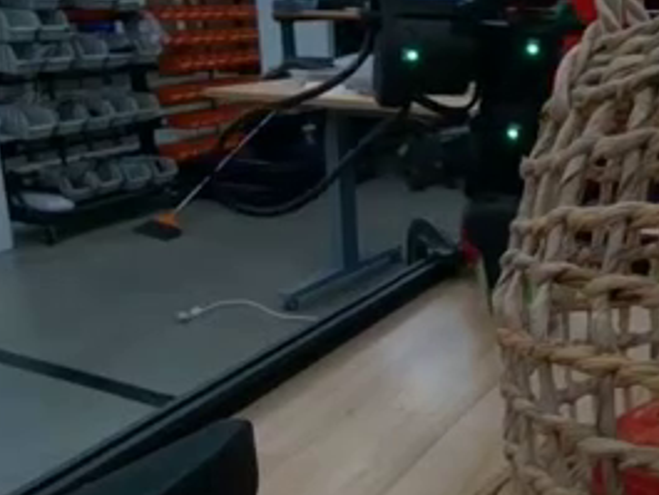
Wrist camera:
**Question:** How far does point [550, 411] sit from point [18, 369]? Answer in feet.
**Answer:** about 8.2 ft

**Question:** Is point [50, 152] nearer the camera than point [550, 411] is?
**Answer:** nope

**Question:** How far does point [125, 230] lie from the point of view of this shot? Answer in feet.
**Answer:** about 12.3 ft

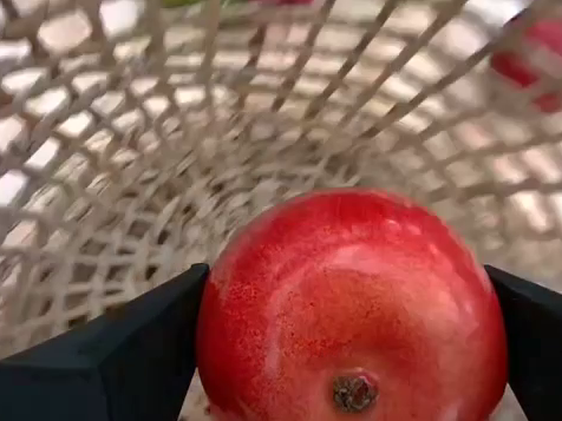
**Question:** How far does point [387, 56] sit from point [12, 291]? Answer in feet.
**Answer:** about 0.7 ft

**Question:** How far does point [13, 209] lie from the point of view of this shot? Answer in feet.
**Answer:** about 0.7 ft

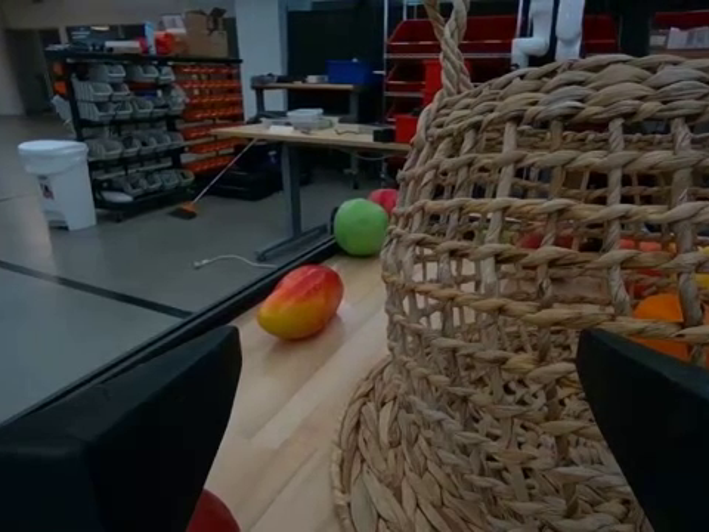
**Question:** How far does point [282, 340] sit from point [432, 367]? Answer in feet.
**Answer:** about 0.9 ft

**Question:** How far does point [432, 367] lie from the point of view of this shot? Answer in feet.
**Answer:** about 0.7 ft

